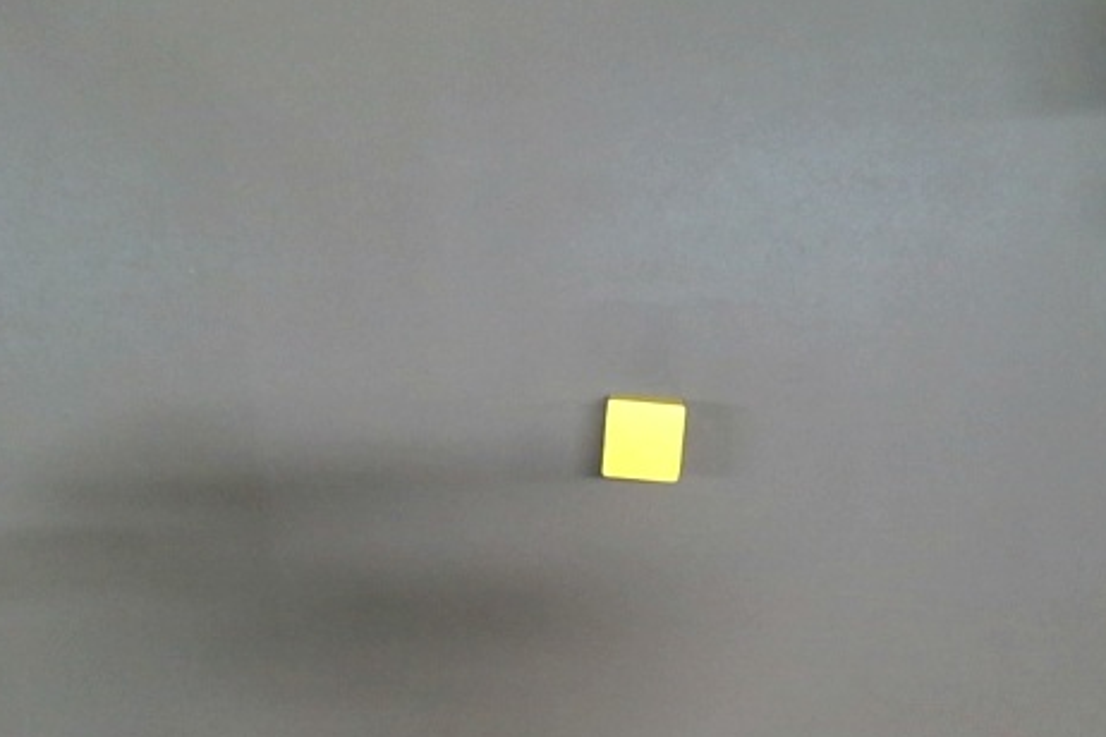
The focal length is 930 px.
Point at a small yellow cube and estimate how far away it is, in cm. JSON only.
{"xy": [645, 429], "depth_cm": 58.0}
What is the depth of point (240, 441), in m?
0.639
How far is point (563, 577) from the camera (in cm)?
65.3
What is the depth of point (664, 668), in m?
0.663
